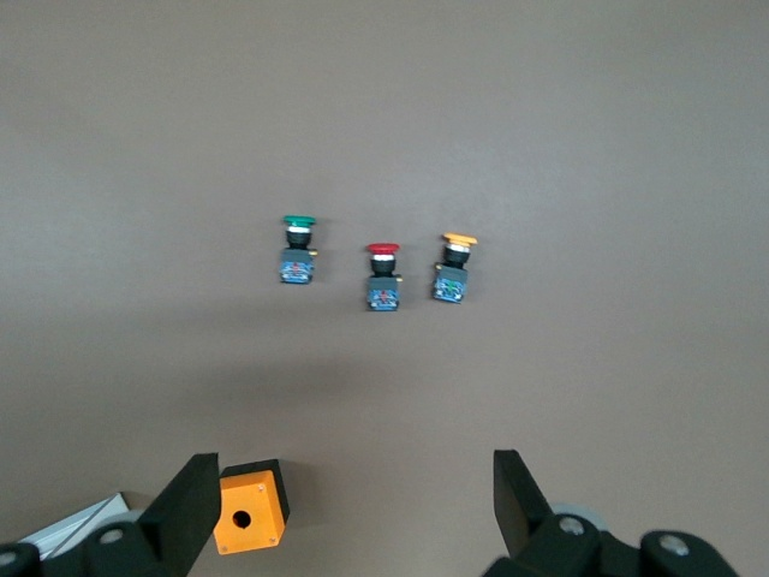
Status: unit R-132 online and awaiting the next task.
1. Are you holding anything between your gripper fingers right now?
No, there is nothing held between my gripper fingers.
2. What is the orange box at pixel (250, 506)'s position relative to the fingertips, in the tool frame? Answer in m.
left: 0.143, down: 0.230 and forward: 0.345
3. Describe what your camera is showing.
Three push-button switches with green, red and yellow caps lie on a plain grey surface, with an orange and black box with a round hole near my black gripper fingers at the bottom.
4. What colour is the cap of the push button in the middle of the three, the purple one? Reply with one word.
Red
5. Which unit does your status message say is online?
Unit R-132
